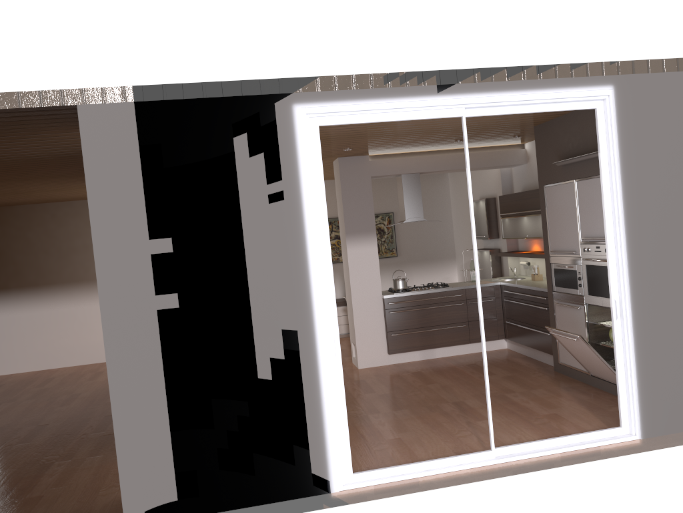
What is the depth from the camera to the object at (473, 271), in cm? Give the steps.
Edges: (471, 259), (473, 281)
True size across the view ≈ 31.0 cm
Size in pixels = √((473 − 471)² + (281 − 259)²) = 22 px
Focal length ≈ 590 px
Depth = focal length × true size ÷ size in pixels = 590 × 31.0 ÷ 22 = 831.4 cm
